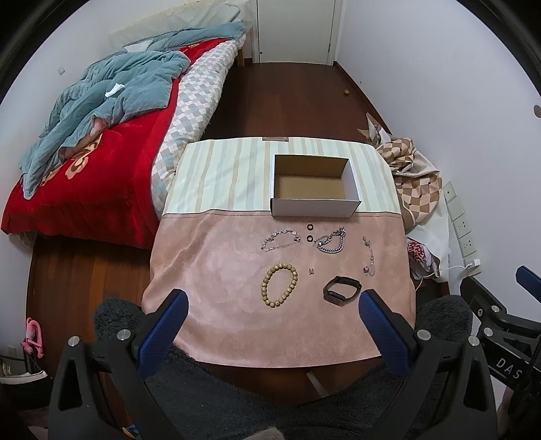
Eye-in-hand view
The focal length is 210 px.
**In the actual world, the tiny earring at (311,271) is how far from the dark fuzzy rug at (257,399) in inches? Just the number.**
10.7

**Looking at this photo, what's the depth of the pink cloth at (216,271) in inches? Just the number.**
15.4

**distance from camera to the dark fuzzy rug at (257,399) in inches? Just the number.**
11.2

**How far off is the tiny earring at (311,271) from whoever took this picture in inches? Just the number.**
15.3

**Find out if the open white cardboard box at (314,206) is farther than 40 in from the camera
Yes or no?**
no

